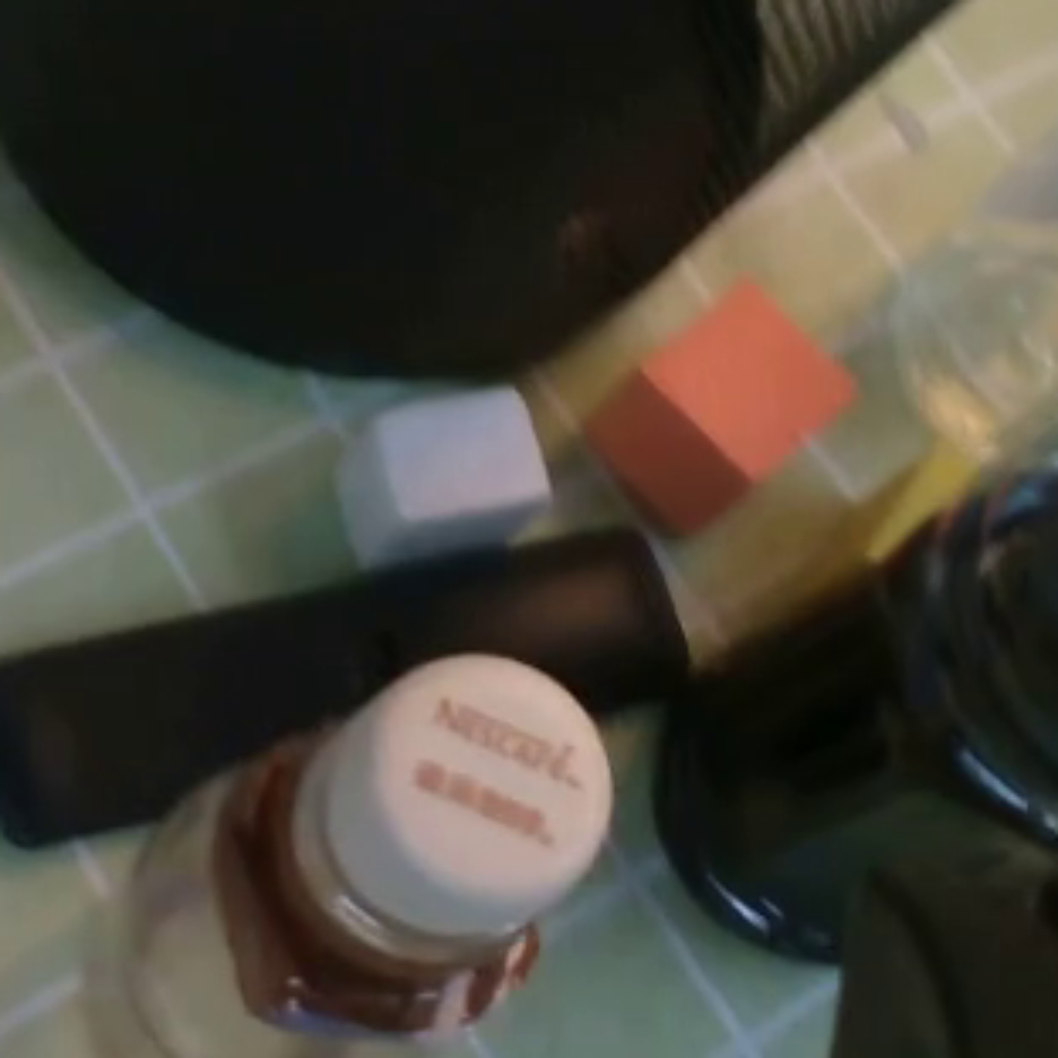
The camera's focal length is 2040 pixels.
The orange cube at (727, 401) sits 16.4 inches from the camera.
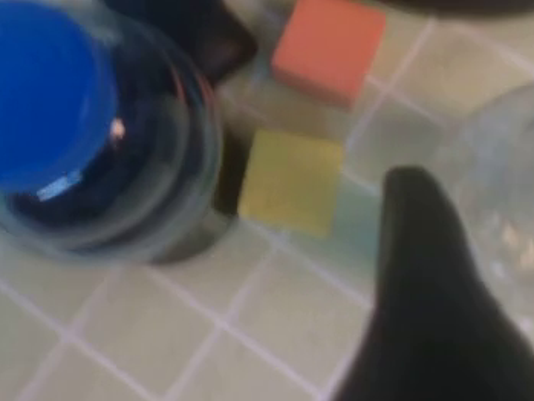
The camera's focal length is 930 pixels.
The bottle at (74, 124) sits 7.5 inches from the camera.
